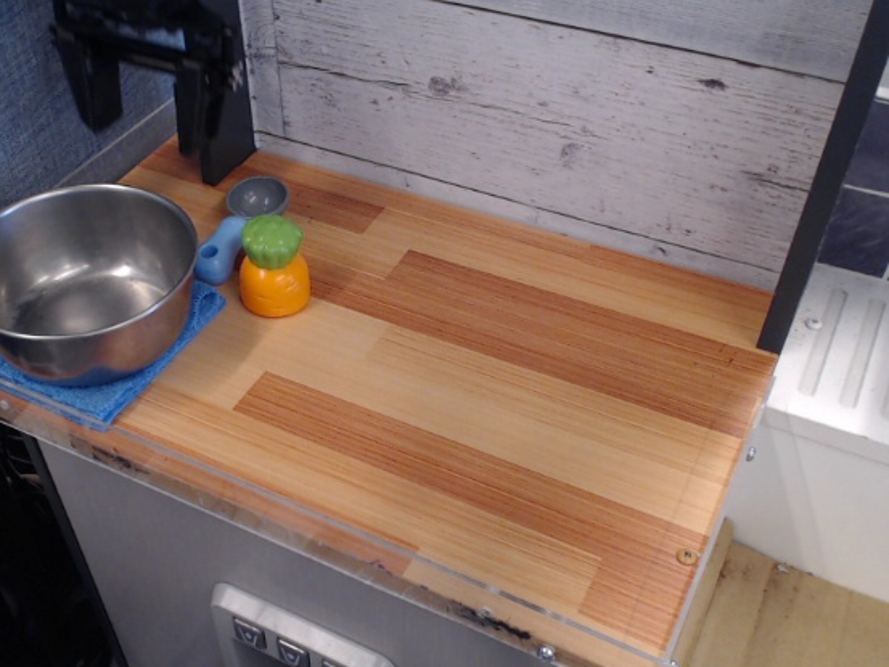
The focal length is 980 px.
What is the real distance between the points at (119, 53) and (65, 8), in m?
0.035
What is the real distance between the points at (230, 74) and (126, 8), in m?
0.055
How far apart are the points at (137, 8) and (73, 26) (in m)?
0.046
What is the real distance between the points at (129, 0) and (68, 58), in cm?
5.0
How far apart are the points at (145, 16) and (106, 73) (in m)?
0.057
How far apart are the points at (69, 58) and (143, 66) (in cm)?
3.7
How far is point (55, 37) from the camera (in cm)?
48.5
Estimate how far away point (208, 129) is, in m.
0.497
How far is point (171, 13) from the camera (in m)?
0.459
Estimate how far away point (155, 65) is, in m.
0.472
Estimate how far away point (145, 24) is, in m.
0.452
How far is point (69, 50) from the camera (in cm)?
47.4
